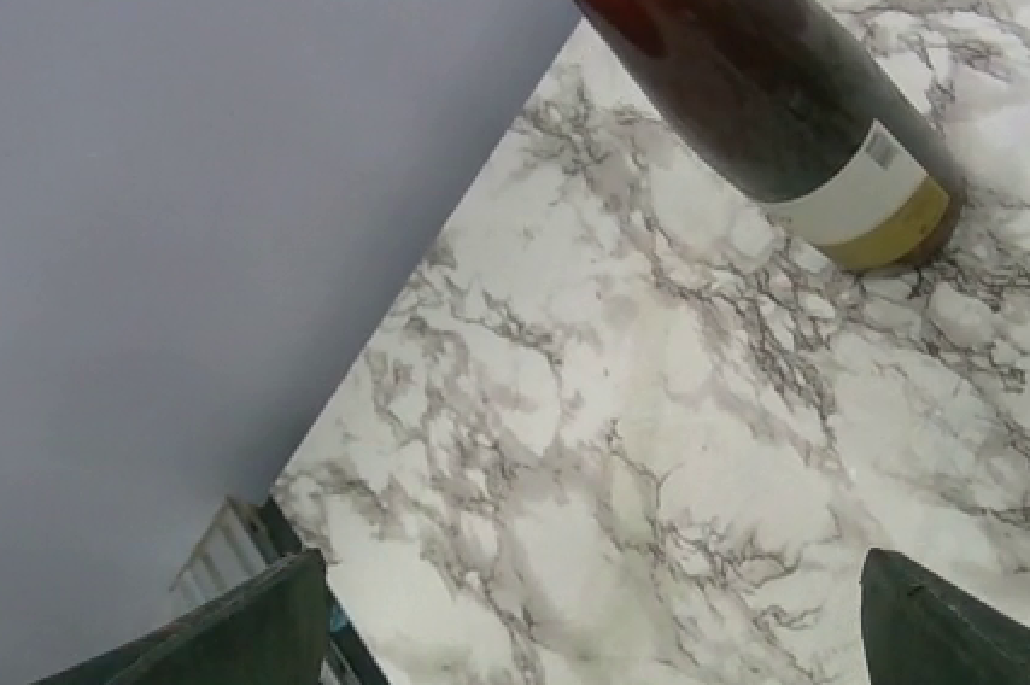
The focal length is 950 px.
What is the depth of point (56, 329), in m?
0.61
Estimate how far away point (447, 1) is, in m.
0.65
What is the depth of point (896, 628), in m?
0.13
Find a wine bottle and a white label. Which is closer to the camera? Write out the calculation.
Wine bottle: pixel (746, 66), depth ≈ 33.5 cm
White label: pixel (869, 191), depth ≈ 39.6 cm
Depths: 33.5 < 39.6
Closer to the camera: wine bottle
